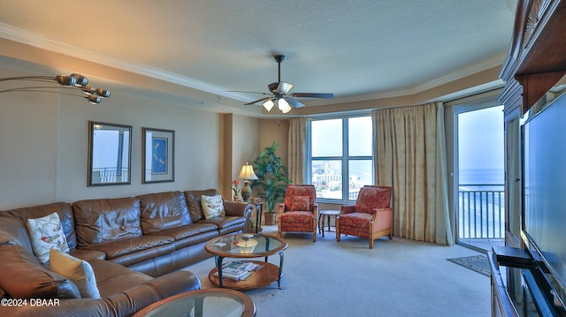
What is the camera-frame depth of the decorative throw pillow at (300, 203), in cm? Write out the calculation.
Opposite edges: (290, 203), (309, 203)
Physical size across the line of sight ≈ 37.5 cm
Size in the image = 309 - 290 = 19 px
Focal length ≈ 280 px
Depth = focal length · physical size / size in the image = 280 · 37.5 / 19 = 552.6 cm
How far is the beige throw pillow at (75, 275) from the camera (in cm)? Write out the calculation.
Opposite edges: (49, 251), (100, 295)
Physical size across the line of sight ≈ 39.6 cm
Size in the image = √((100 - 49)² + (295 - 251)²) = 67 px
Depth = focal length · physical size / size in the image = 280 · 39.6 / 67 = 165.5 cm
